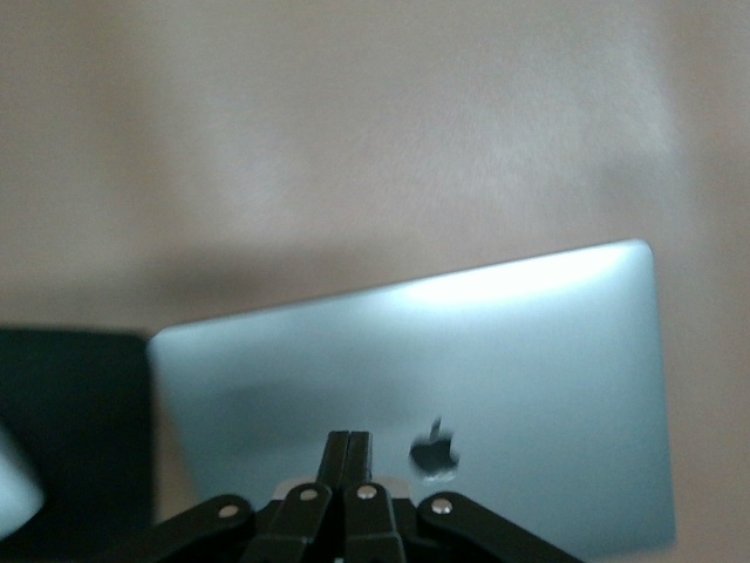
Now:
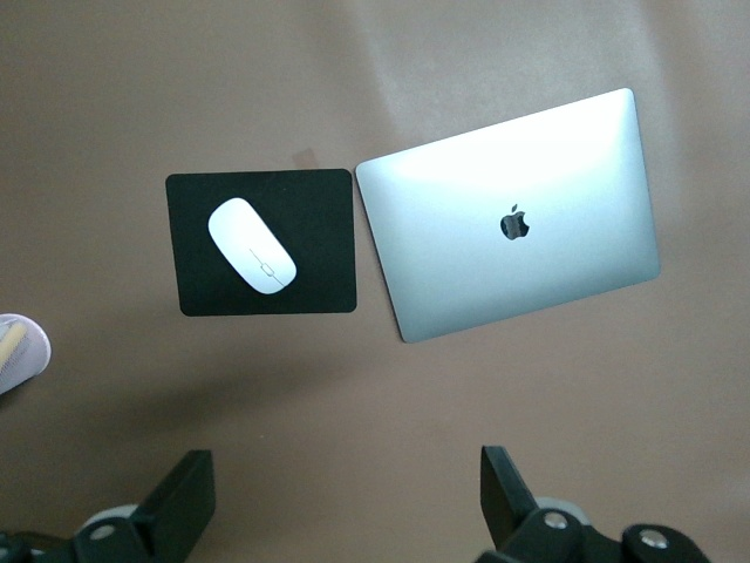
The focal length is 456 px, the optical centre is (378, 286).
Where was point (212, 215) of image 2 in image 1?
out of view
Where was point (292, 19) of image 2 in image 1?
[45, 63]
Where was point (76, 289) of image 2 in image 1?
out of view
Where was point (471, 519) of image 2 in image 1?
out of view
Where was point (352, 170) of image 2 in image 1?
[147, 338]
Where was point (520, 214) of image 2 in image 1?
[446, 435]
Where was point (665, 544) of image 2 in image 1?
on the gripper
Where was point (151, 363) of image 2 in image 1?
out of view
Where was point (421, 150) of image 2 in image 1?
[275, 319]
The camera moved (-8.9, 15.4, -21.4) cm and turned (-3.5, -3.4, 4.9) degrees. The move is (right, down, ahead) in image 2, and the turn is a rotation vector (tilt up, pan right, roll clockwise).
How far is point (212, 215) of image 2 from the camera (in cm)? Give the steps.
Match in image 1: out of view, so can't triangulate
Estimated depth ≈ 49.0 cm
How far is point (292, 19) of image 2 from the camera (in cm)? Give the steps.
Match in image 1: (45, 63)
Lens distortion: small
Corrected for the turn = (45, 63) rotated by (3.5, 3.4, -4.9) degrees = (57, 66)
Disparity in x = 57 - 292 = -235 px
Pixels from centre = 57 - 378 = -321 px
Depth = (focal length * move right - pixels from centre * move ahead) / disparity = (456 * (-8.9) - (-321) * (-21.4)) / (-235) = (-4058.4 - 6869.4) / (-235) = -10927.8 / (-235) = 46.5 cm
